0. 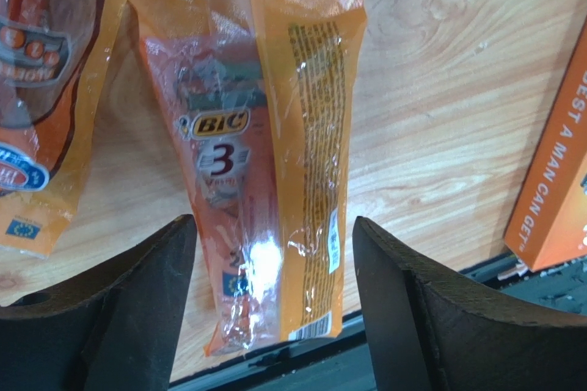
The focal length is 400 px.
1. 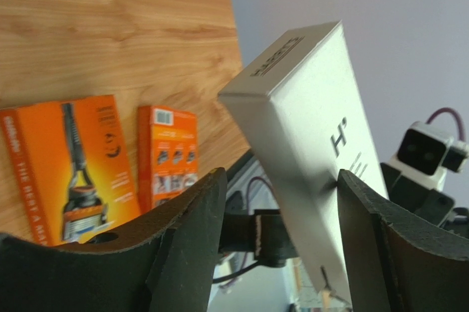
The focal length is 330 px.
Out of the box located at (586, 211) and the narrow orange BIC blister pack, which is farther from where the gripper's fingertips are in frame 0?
The box

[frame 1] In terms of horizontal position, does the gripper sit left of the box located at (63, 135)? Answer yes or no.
No

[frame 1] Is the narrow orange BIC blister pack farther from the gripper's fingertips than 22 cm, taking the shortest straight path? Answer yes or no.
Yes

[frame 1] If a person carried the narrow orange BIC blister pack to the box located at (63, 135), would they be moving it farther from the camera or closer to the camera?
Closer

